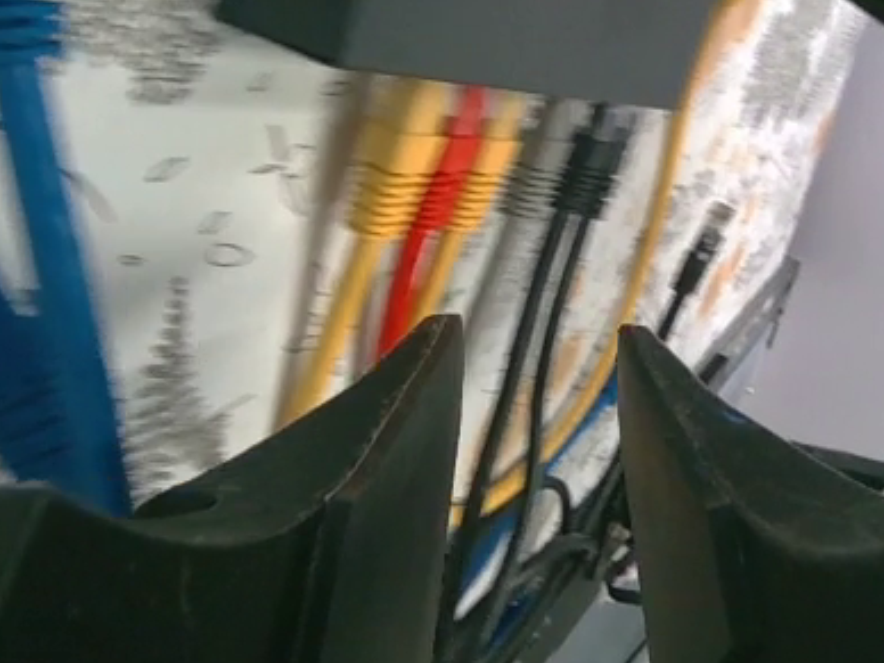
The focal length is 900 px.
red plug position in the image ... (445, 169)
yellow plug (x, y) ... (393, 192)
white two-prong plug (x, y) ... not found
